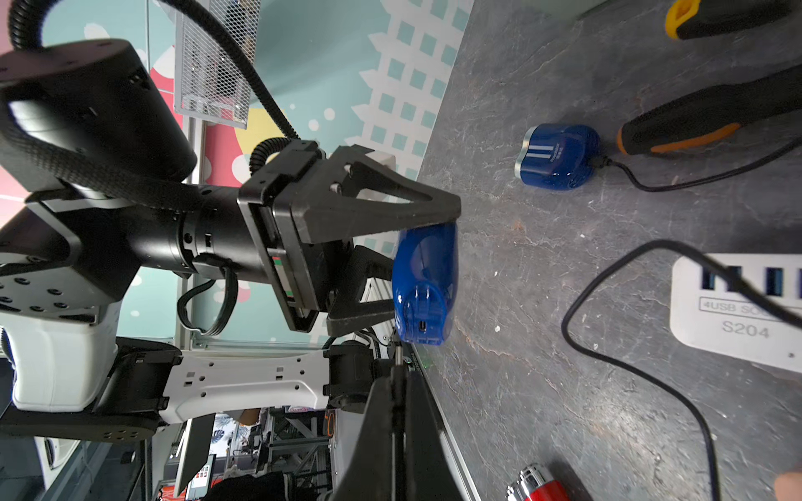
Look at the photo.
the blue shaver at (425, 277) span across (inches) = 1.3
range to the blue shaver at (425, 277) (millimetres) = 134
